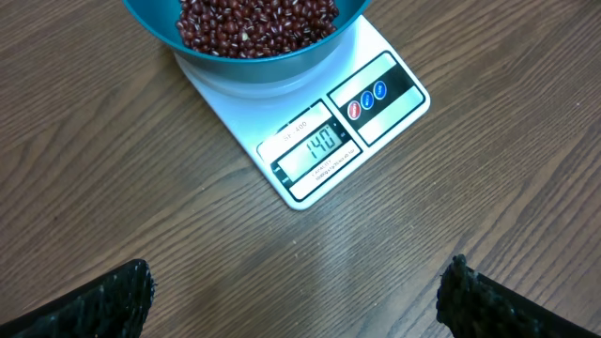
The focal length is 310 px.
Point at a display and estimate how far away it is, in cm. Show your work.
Position in the image: (312, 150)
Opposite edges: (284, 171), (334, 133)
Span in the image = √((334 - 284)² + (171 - 133)²) = 63 px
Actual span ≈ 5.1 cm
Depth = focal length · actual span / span in the image = 310 · 5.1 / 63 = 25.1 cm
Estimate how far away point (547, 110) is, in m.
0.276
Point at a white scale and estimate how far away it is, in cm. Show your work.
Position in the image: (312, 122)
Opposite edges: (236, 138), (375, 29)
Span in the image = √((375 - 236)² + (138 - 29)²) = 177 px
Actual span ≈ 15.1 cm
Depth = focal length · actual span / span in the image = 310 · 15.1 / 177 = 26.4 cm
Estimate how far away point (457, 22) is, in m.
0.291
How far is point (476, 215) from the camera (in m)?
0.256
